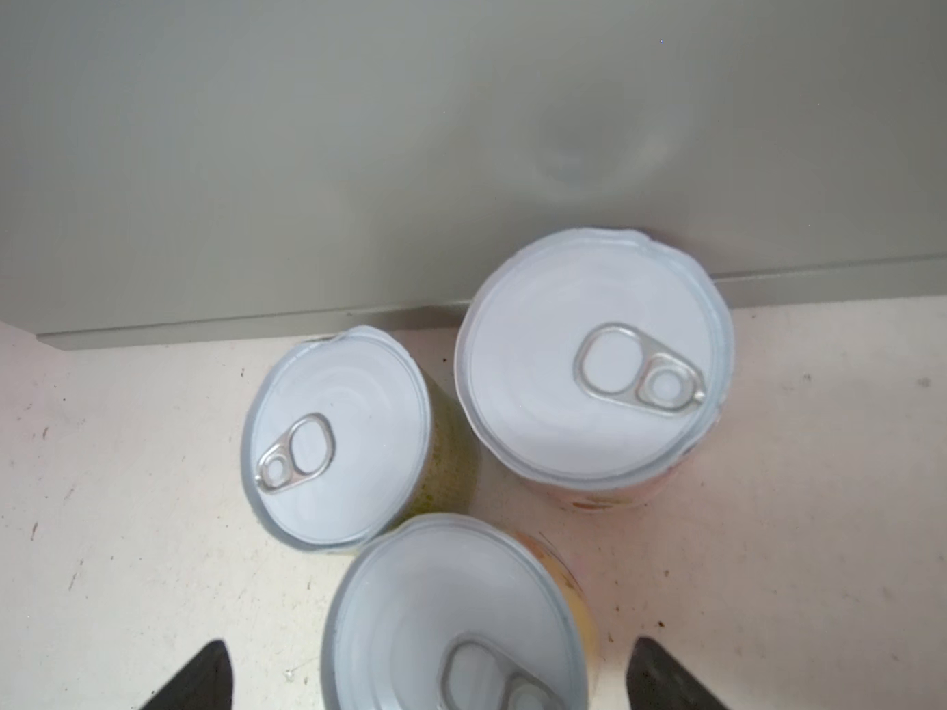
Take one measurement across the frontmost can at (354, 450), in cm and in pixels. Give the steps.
Actual size ≈ 7.1 cm
Endpoints: (314, 341), (384, 531)
Apparent size = √((384 - 314)² + (531 - 341)²) = 202 px
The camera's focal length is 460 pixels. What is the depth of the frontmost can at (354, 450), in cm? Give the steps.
Distance from the camera = focal length × actual size / apparent size = 460 × 7.1 / 202 = 16.2 cm
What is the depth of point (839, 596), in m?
0.142
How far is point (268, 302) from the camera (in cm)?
22.6
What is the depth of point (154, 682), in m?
0.231
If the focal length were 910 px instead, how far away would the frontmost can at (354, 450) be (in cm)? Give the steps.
Distance from the camera = focal length × actual size / apparent size = 910 × 7.1 / 202 = 32.0 cm
